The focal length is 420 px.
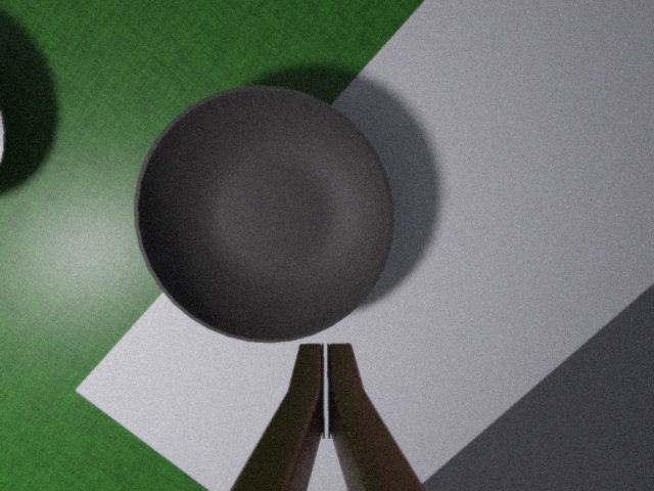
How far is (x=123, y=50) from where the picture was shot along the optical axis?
31.1 cm

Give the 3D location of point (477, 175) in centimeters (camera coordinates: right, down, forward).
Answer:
(11.8, -5.5, 33.1)

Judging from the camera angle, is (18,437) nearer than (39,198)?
No

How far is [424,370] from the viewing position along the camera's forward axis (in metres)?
0.368

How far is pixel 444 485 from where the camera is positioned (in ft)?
3.625

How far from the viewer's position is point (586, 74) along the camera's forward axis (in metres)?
0.315

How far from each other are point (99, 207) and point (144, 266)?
0.189 ft

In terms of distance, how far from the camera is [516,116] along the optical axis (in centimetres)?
32.1

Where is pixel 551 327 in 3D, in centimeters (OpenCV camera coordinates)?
(19.0, 7.0, 36.0)

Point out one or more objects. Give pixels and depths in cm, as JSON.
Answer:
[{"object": "bowl", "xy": [264, 214], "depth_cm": 33.3}]

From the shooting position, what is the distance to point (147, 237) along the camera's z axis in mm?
308

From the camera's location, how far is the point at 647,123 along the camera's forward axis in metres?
0.323

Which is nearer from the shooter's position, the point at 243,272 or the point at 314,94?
the point at 314,94

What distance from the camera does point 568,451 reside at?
3.556 feet

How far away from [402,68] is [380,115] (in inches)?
1.44

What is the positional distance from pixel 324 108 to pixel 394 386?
239mm

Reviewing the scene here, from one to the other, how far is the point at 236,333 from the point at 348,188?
5.47 inches

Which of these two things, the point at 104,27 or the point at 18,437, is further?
the point at 18,437
